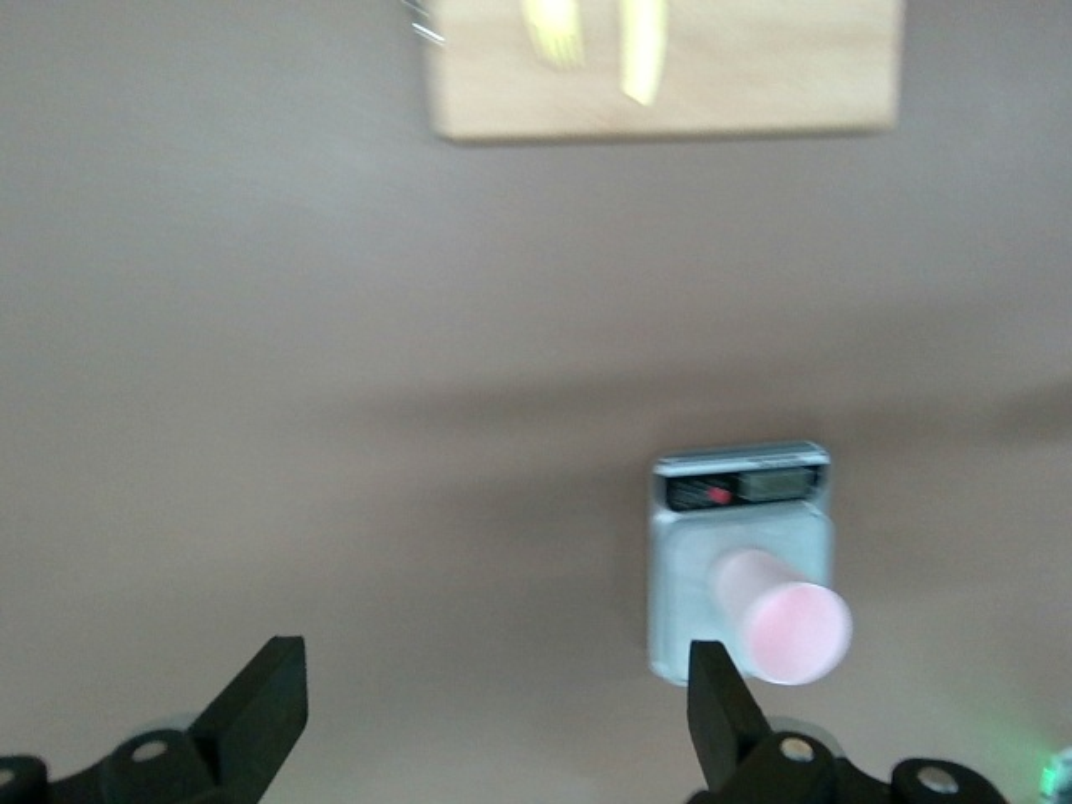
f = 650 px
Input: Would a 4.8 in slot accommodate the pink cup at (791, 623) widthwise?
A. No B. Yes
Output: B. Yes
